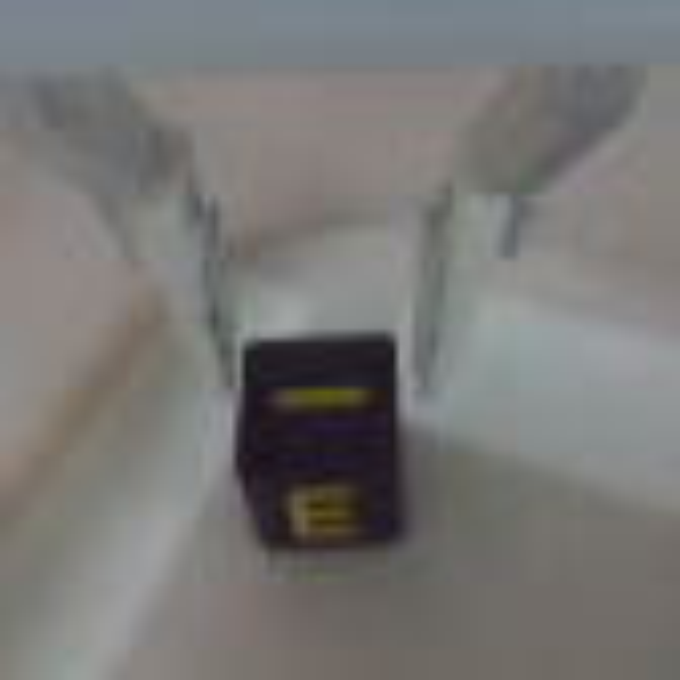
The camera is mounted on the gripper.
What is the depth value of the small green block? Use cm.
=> The camera can't see the small green block from here.
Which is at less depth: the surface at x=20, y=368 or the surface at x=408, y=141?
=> The surface at x=20, y=368
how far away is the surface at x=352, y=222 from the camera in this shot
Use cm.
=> 25.6 centimeters
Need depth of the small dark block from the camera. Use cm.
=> 17.5 centimeters
